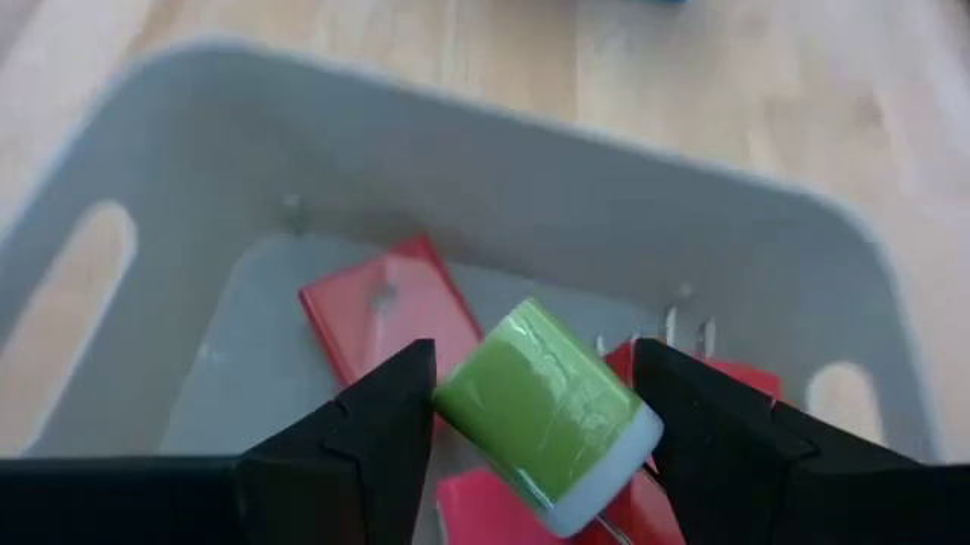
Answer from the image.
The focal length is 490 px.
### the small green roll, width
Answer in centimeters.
Around 3.3 cm, I'd say.

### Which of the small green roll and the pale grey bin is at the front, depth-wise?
The small green roll sits closer.

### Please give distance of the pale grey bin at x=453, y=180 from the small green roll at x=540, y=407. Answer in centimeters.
Roughly 9.2 cm.

